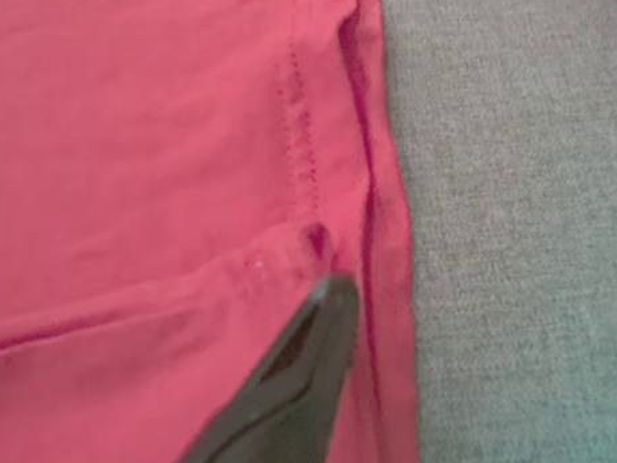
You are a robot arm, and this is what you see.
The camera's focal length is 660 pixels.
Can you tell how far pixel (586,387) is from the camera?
around 11.0 centimeters

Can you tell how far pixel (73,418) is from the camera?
around 12.6 centimeters

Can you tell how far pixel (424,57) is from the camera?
around 16.3 centimeters

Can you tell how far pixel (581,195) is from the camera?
around 13.2 centimeters

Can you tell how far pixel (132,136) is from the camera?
around 16.3 centimeters

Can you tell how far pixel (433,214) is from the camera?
around 13.6 centimeters

